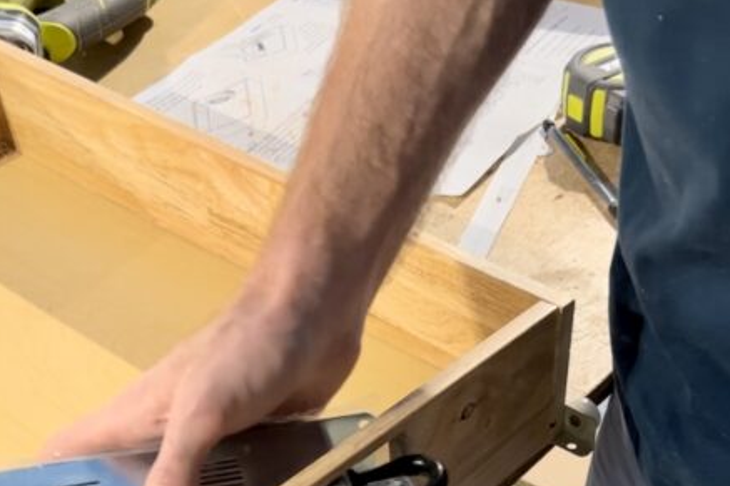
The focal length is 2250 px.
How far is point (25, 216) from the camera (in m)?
1.422
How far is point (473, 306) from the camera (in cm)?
126.5
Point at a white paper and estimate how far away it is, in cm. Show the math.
Position in the image: (296, 64)
Edge pixels: (142, 94), (603, 35)
Size in pixels = √((603 − 142)² + (94 − 35)²) = 465 px
Physical size ≈ 35.2 cm
Depth = focal length × physical size ÷ size in pixels = 2250 × 35.2 ÷ 465 = 170.3 cm
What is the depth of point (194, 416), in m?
1.123
